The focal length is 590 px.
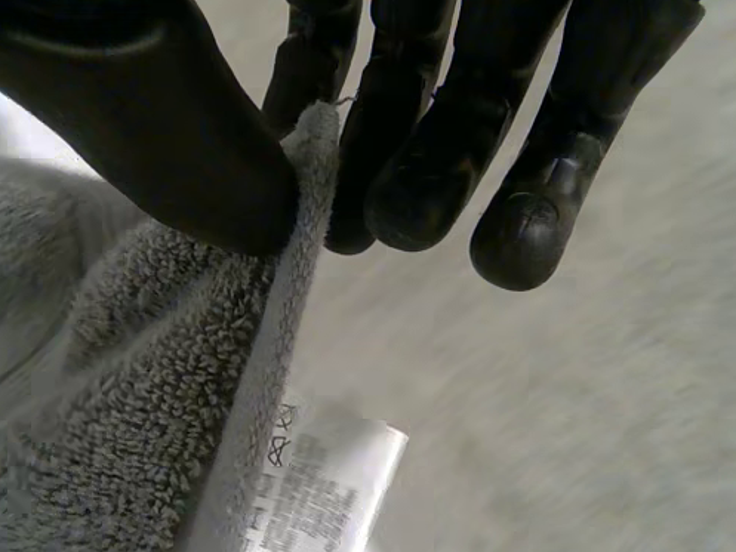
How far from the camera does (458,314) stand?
0.641 meters

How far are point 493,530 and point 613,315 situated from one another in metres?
0.255

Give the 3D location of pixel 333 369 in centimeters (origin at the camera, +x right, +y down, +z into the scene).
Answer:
(-4.0, 10.9, 67.6)

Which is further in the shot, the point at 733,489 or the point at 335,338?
the point at 335,338

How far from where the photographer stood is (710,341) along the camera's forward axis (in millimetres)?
571

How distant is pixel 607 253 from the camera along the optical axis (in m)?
0.603

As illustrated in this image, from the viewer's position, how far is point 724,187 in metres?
0.580

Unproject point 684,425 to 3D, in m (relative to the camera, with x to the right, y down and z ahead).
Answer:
(0.303, 0.144, 0.570)

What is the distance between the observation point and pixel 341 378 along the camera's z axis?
0.673 metres

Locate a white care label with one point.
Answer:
[317,499]

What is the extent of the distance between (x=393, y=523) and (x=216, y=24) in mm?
659

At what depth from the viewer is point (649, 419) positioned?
57.9cm

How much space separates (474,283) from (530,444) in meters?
0.178

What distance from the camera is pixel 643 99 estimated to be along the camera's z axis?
23.89 inches

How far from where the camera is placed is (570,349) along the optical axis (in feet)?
1.985

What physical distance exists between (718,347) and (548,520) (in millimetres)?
237
